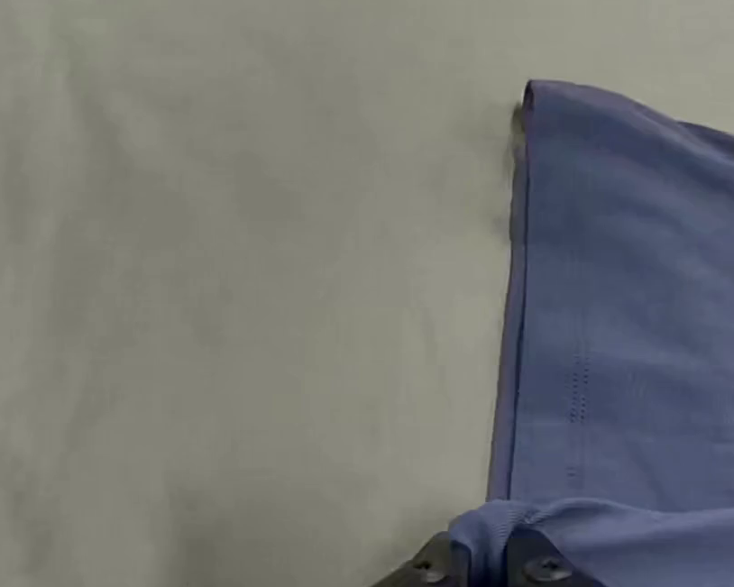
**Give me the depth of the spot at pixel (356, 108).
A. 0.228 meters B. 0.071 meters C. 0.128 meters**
A. 0.228 meters

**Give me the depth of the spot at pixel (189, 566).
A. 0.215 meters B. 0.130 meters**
B. 0.130 meters

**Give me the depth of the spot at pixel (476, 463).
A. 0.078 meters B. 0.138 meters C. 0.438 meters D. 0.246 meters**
B. 0.138 meters

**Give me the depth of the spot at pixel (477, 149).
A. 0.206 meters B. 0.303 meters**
A. 0.206 meters

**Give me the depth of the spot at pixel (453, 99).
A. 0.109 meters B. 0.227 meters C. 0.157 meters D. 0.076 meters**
B. 0.227 meters

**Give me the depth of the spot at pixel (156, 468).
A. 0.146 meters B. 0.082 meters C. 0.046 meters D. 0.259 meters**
A. 0.146 meters

